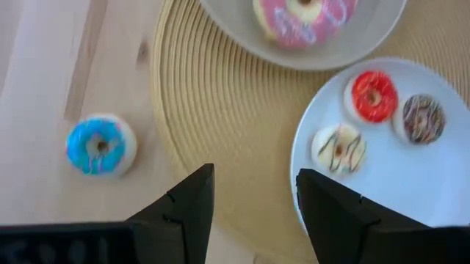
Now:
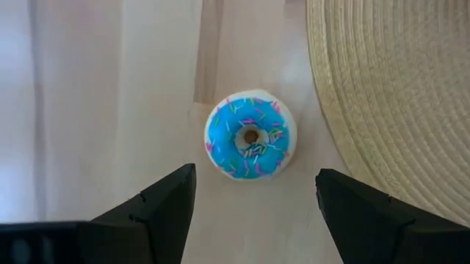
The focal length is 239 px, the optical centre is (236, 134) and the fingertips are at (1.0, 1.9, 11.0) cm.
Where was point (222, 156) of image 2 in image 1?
[76, 158]
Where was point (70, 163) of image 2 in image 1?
out of view
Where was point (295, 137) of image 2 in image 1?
[135, 148]
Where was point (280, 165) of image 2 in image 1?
[118, 165]
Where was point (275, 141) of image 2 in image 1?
[114, 149]
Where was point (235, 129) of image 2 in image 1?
[85, 140]
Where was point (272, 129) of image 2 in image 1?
[113, 141]
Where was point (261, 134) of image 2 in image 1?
[106, 144]
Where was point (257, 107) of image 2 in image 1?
[104, 126]
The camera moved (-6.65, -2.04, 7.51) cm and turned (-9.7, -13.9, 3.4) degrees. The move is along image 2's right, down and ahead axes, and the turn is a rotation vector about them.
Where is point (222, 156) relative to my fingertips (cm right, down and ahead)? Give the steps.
Same point in image 1: (76, 158)
Lens distortion: small
Without the rotation = (76, 158) rotated by (9.7, 13.9, -3.4) degrees = (150, 124)
Disparity in x = 150 - 222 = -72 px
Pixels from centre = 150 - 236 = -86 px
Depth = (focal length · move right - pixels from centre · move ahead) / disparity = (239 · (-6.65) - (-86) · 7.51) / (-72) = (-1589.35 - (-645.86)) / (-72) = -943.49 / (-72) = 13.1 cm
Right of the camera = (x - centre x) · depth / focal length = (222 - 236) · 13.1 / 239 = -0.8 cm
Down from the camera = (y - centre y) · depth / focal length = (156 - 134) · 13.1 / 239 = 1.2 cm
From the fingertips = (right, down, depth) - fingertips = (-0.8, 1.2, 13.1) - (1.0, 1.9, 11.0) = (-1.8, -0.7, 2.1) cm
Between the fingers? no
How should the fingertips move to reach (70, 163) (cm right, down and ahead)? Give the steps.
Same point in image 1: out of view, so can't triangulate
Depth ≈ 14.4 cm
Right of the camera ≈ -10.2 cm
Down from the camera ≈ 1.8 cm
From the fingertips = (right, down, depth) - fingertips = (-10.2, 1.8, 14.4) - (1.0, 1.9, 11.0) = (-11.2, -0.1, 3.4) cm
Between the fingers? no
